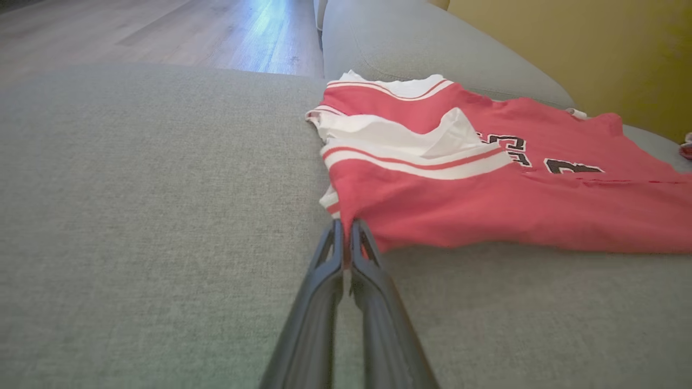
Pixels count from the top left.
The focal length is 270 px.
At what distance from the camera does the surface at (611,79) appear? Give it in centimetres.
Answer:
57.1 centimeters
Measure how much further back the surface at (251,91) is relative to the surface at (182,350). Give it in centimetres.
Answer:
15.8 centimeters
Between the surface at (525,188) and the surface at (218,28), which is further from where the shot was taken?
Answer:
the surface at (218,28)
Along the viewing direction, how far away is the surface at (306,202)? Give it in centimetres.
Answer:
16.5 centimeters
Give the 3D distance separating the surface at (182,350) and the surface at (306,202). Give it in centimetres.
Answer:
9.5 centimeters
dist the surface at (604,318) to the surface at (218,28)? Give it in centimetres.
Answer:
200.9 centimeters
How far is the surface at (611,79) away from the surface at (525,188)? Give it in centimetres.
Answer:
68.9 centimeters
